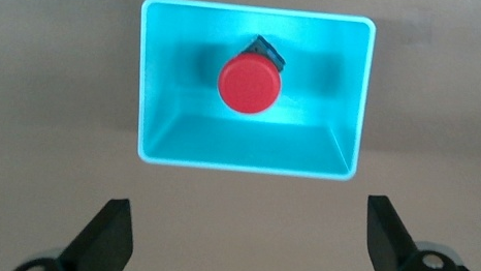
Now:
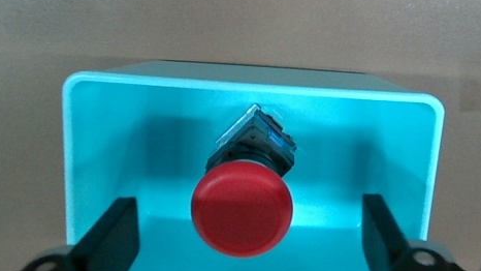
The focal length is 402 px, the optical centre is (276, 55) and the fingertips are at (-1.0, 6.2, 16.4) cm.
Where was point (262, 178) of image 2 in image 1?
[263, 64]
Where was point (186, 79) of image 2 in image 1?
[217, 2]
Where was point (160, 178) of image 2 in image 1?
[188, 86]
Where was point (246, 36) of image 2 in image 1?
out of view
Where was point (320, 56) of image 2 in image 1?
[303, 2]
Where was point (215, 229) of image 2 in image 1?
[232, 93]
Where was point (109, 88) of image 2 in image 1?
[164, 14]
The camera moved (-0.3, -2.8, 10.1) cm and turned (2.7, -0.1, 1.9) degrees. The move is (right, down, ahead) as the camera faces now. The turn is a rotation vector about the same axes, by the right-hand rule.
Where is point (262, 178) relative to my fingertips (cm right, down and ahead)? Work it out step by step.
Same point in image 1: (263, 64)
Lens distortion: small
With the camera's turn undone = (263, 64) rotated by (-2.7, 0.1, -1.9) degrees = (264, 83)
Parallax in y = 83 − 178 = -95 px
Pixels from centre = 83 − 55 = 28 px
Depth = (focal length × move down − pixels from centre × move ahead) / parallax = (402 × (-2.8) − 28 × 10.1) / (-95) = (-1125.6 − 282.8) / (-95) = -1408.4 / (-95) = 14.8 cm
Right of the camera = (x − centre x) × depth / focal length = (262 − 276) × 14.8 / 402 = -0.5 cm
Down from the camera = (y − centre y) × depth / focal length = (178 − 55) × 14.8 / 402 = 4.5 cm
From the fingertips = (right, down, depth) − fingertips = (-0.5, 4.5, 14.8) − (-1.0, 6.2, 16.4) = (0.5, -1.7, -1.6) cm
Would closing now pinch that exact spot? maybe
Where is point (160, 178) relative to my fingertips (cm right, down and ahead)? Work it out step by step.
Same point in image 1: (188, 86)
Lens distortion: small
With the camera's turn undone = (188, 86) rotated by (-2.7, 0.1, -1.9) degrees = (190, 108)
Parallax in y = 108 − 178 = -70 px
Pixels from centre = 108 − 55 = 53 px
Depth = (focal length × move down − pixels from centre × move ahead) / parallax = (402 × (-2.8) − 53 × 10.1) / (-70) = (-1125.6 − 535.3) / (-70) = -1660.9 / (-70) = 23.7 cm
Right of the camera = (x − centre x) × depth / focal length = (160 − 276) × 23.7 / 402 = -6.8 cm
Down from the camera = (y − centre y) × depth / focal length = (178 − 55) × 23.7 / 402 = 7.3 cm
From the fingertips = (right, down, depth) − fingertips = (-6.8, 7.3, 23.7) − (-1.0, 6.2, 16.4) = (-5.8, 1.1, 7.3) cm
Would closing now pinch that exact spot? no
